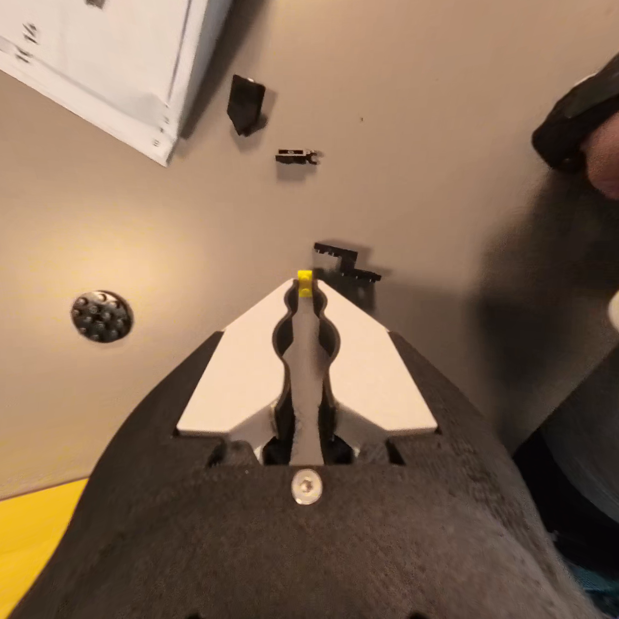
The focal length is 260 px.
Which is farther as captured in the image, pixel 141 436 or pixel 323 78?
pixel 323 78

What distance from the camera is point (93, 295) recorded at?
151 millimetres

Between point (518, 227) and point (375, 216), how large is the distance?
0.087 metres

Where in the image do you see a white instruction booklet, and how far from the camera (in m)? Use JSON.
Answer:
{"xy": [100, 60], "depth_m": 0.121}

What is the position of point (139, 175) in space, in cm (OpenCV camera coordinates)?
(-9.2, -7.3, 14.1)

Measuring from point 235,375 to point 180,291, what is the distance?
0.101 metres

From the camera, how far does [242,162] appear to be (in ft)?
0.464

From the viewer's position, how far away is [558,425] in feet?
0.726

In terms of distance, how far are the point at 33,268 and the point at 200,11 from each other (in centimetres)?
15.7

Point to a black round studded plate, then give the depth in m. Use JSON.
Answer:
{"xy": [101, 316], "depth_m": 0.155}

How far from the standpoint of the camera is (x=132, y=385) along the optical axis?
17.0cm

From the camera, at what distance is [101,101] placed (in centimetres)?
13.1

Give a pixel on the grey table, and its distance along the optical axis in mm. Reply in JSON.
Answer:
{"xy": [134, 207], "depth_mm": 145}

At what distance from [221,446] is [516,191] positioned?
0.194m

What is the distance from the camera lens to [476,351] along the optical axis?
0.175 metres

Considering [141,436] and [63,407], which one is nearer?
[141,436]

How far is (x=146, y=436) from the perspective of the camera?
0.062 metres

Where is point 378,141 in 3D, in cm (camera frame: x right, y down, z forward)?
(3.8, -9.2, 14.1)

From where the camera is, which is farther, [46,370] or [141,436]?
[46,370]

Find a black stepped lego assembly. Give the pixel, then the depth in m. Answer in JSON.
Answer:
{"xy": [350, 268], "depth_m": 0.143}

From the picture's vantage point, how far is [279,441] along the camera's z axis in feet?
0.599
